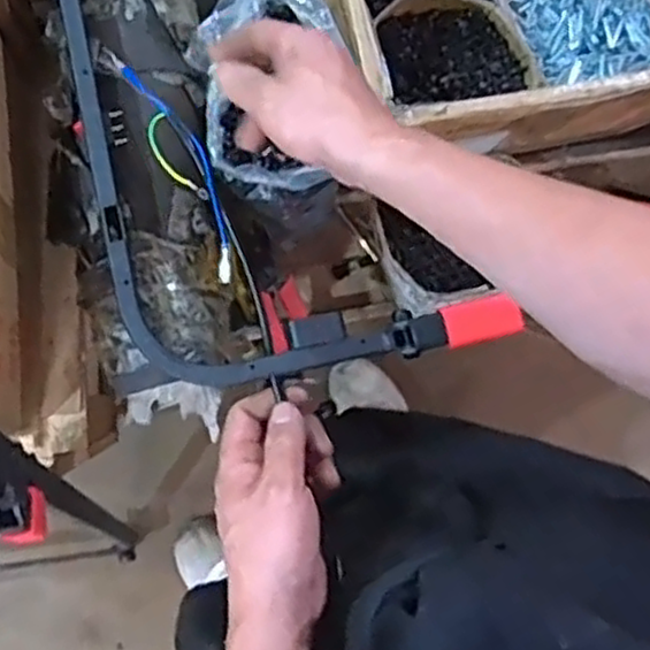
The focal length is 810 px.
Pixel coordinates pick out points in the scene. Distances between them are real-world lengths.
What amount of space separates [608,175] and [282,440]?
54.1 cm

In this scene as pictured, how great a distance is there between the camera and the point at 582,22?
80.8 cm

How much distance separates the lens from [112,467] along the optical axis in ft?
4.757

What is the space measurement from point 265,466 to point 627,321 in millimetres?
243

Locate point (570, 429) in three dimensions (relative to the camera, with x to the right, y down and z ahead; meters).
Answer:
(0.352, 0.142, 1.290)

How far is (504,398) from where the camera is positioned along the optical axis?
4.379 feet

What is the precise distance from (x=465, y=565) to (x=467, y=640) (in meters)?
0.065

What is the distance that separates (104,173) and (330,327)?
0.649ft

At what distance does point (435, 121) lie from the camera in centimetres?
65.8

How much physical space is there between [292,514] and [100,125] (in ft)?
0.981

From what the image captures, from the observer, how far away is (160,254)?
23.51 inches

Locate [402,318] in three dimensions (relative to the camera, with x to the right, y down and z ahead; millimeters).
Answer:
(50, -8, 572)

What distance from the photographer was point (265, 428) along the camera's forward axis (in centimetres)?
59.0

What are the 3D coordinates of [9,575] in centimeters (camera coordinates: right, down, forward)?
(-52.8, 40.8, 138.1)

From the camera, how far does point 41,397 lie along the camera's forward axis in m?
0.768

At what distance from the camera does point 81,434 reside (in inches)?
30.31

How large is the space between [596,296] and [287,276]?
1.293 ft

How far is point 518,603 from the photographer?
387mm
